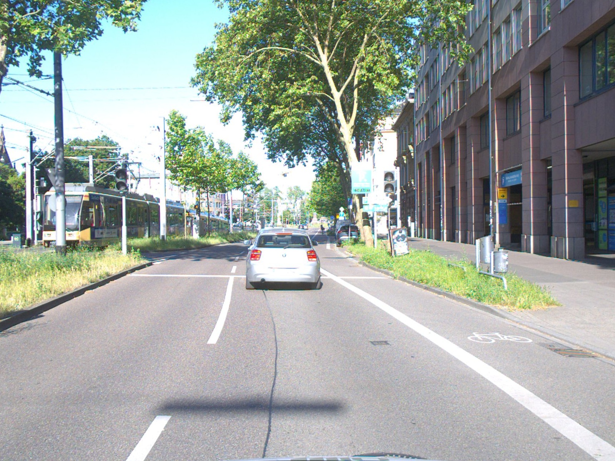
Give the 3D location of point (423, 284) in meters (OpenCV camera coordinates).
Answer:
(2.87, 1.27, 15.39)

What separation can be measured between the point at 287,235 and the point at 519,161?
60.9 ft

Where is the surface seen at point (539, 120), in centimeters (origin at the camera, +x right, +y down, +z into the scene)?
(953, -431, 2547)

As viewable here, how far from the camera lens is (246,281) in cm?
1653

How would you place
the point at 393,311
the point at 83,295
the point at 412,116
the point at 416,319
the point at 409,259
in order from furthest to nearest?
the point at 412,116 > the point at 409,259 > the point at 83,295 > the point at 393,311 > the point at 416,319

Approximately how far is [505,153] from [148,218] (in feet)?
80.3

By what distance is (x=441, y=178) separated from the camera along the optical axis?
155 ft

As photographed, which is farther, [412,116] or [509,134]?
[412,116]

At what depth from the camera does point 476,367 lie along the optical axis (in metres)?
6.94

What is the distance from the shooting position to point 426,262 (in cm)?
1765

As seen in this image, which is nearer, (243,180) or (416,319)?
(416,319)

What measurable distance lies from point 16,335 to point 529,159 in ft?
75.0

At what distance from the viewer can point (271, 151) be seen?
5671 cm

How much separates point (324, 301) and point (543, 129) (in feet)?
54.9

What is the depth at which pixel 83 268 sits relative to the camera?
15403 millimetres

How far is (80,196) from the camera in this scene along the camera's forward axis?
3107cm

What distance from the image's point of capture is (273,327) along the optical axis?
30.8ft

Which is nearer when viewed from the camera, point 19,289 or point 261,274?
point 19,289

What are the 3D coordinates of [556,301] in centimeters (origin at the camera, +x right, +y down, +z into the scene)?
(435, 118, 1086)

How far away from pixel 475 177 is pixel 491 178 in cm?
502

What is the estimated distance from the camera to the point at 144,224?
137 feet

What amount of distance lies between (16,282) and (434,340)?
8.96 meters

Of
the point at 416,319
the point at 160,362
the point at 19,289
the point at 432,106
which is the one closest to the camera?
the point at 160,362
